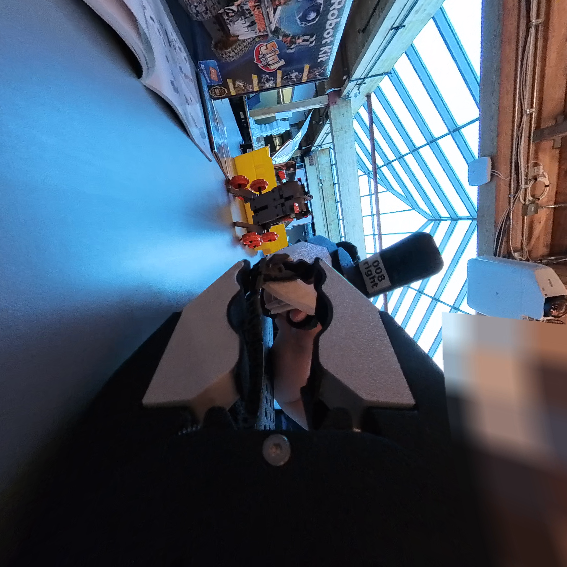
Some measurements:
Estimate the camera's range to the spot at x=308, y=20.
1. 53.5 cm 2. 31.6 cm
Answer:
2.
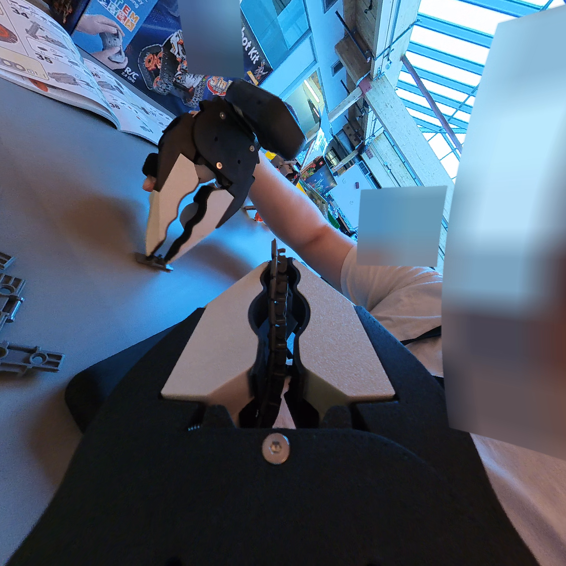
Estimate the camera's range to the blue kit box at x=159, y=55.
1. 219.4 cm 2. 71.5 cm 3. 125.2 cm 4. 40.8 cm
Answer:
4.
